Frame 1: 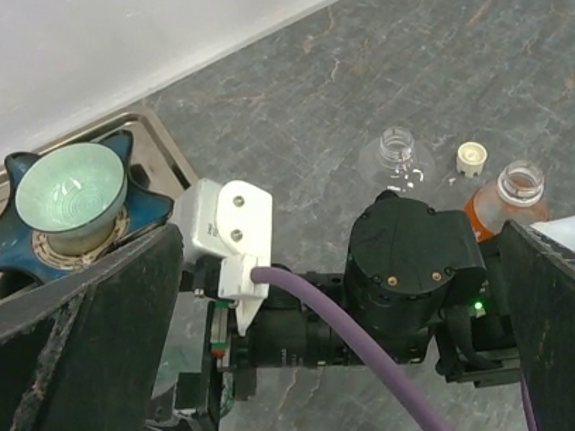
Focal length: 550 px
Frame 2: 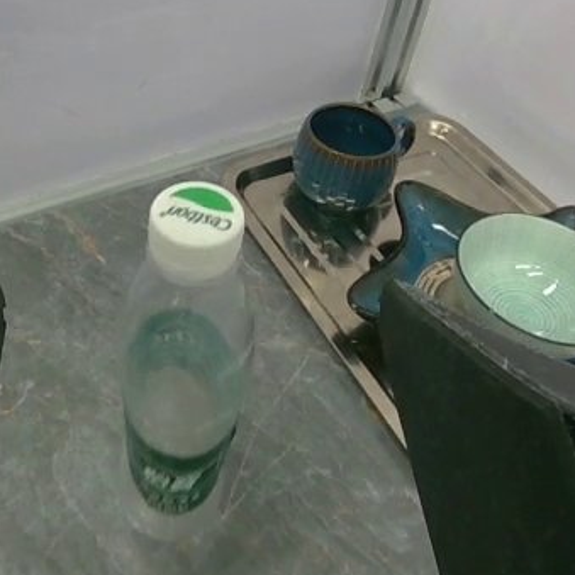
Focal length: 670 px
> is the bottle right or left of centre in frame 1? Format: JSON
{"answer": "right"}
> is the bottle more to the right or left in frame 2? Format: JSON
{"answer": "left"}
